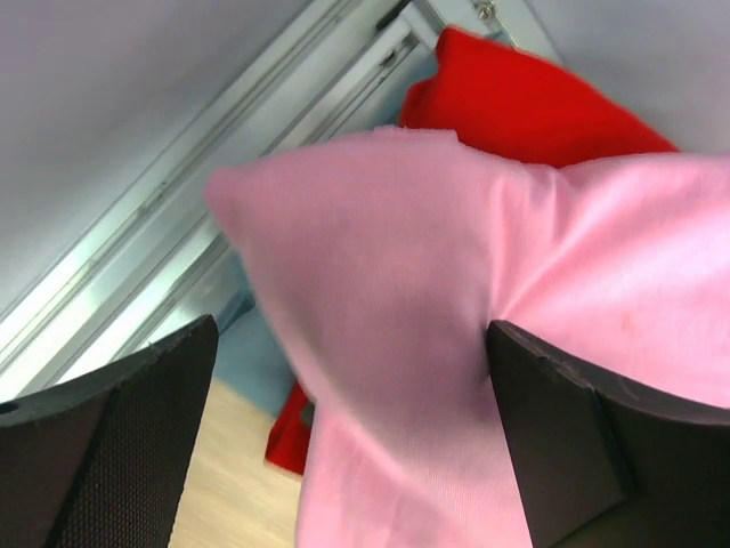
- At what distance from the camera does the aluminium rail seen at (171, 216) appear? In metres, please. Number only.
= 0.216
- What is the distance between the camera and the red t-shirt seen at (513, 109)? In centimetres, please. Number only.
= 16.6
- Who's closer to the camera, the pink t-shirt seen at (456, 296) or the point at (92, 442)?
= point at (92, 442)
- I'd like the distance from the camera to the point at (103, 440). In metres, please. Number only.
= 0.083
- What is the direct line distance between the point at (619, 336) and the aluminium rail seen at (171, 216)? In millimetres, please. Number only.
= 199
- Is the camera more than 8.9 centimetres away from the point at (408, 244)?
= Yes.
